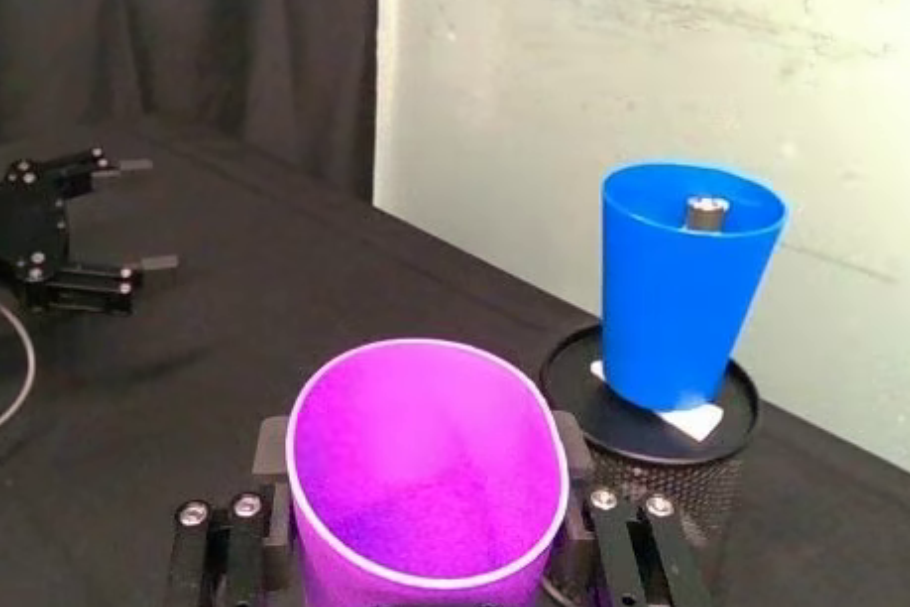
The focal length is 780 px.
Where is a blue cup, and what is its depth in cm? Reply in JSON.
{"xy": [681, 284], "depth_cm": 26.6}
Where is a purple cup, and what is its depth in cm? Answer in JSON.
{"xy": [425, 453], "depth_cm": 16.7}
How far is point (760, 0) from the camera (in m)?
0.67
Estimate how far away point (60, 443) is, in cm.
41.9
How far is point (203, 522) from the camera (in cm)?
13.6
